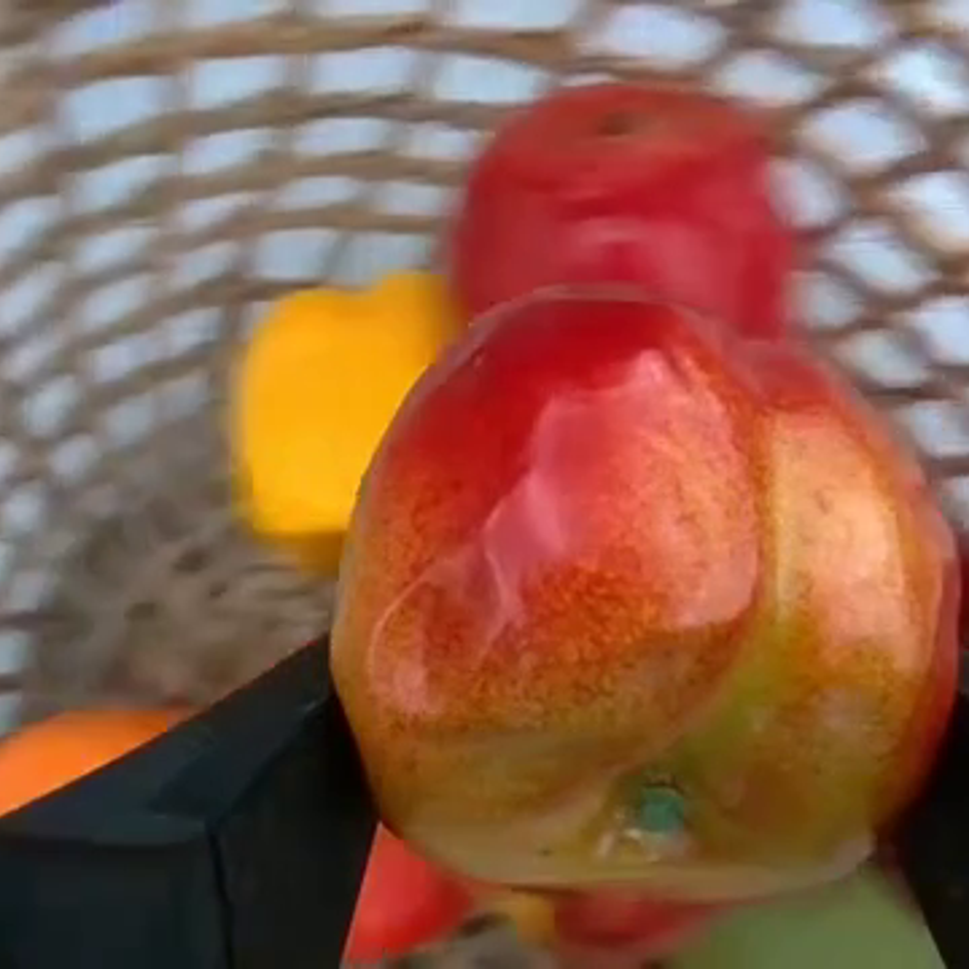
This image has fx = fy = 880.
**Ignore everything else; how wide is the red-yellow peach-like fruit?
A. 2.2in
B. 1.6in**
A

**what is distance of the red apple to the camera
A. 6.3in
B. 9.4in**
A

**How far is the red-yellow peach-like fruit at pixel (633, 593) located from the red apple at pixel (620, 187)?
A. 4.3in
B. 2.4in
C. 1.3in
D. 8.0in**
A

